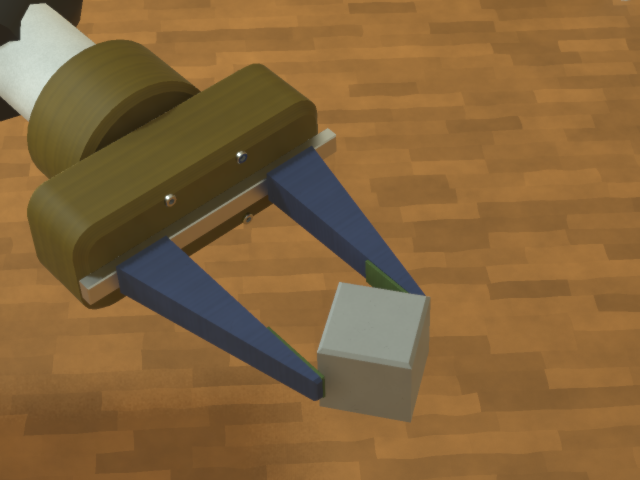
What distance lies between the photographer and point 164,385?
1.511m

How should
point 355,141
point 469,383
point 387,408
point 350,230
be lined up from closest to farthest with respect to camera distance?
point 387,408
point 350,230
point 469,383
point 355,141

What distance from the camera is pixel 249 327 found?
1.798 feet

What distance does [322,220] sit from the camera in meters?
0.582

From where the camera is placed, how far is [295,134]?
0.608 meters

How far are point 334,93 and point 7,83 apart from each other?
1.250m

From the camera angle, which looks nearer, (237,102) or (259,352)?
(259,352)

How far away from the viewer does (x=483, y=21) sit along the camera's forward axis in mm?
2000

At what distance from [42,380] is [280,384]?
0.232 meters

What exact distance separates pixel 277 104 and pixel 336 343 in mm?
117

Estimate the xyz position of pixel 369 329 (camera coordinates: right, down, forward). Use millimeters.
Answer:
(17, 31, 532)

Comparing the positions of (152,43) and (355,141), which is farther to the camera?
(152,43)

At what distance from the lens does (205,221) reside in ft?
1.935

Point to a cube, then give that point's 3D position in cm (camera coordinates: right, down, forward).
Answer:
(374, 351), at (1.8, 3.8, 52.6)

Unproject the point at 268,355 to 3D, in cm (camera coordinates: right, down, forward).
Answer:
(-1.8, 4.0, 53.9)

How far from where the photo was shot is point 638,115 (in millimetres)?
1850

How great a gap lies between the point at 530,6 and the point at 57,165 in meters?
1.496

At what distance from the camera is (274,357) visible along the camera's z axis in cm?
53.9
